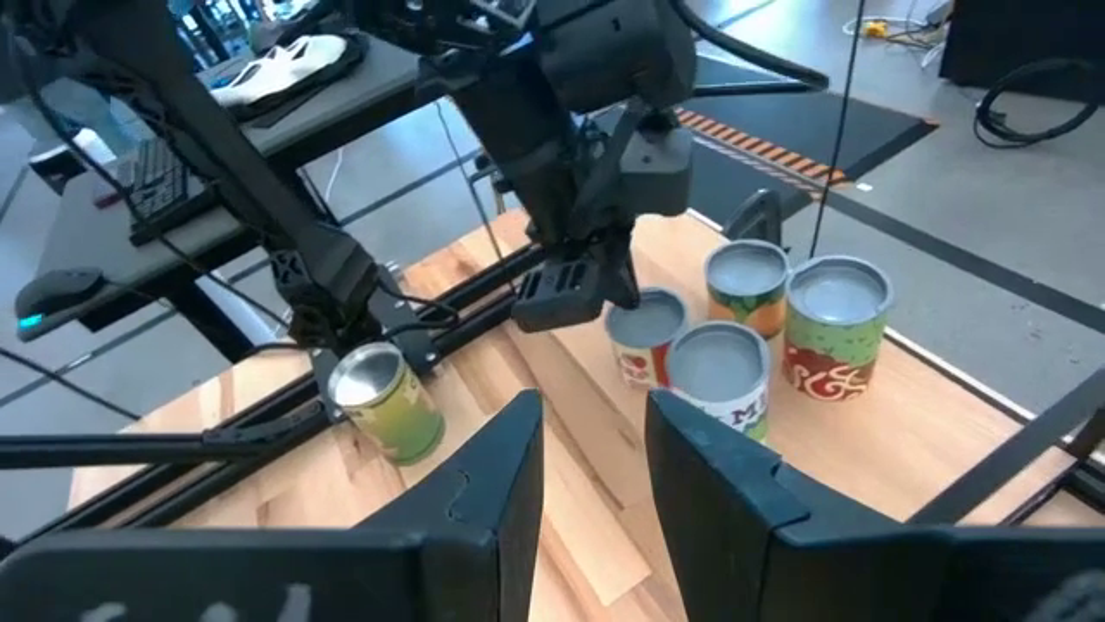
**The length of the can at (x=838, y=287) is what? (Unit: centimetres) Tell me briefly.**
Somewhere around 10.4 cm.

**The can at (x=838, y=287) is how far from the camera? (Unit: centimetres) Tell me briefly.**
Looks like 37.7 cm.

